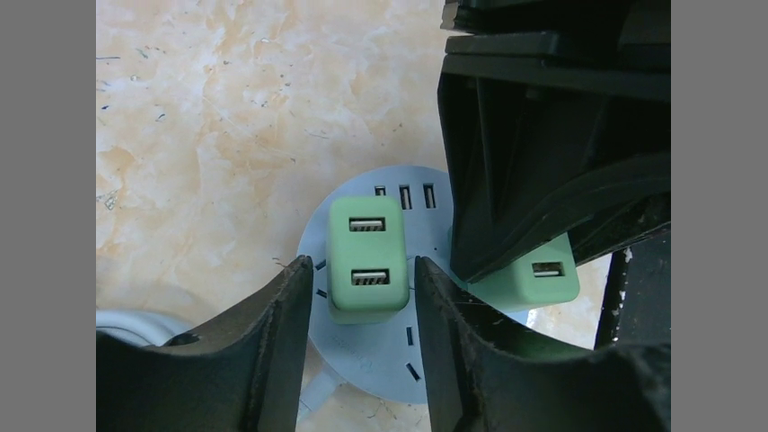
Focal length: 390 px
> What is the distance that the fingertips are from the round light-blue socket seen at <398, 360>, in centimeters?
4.6
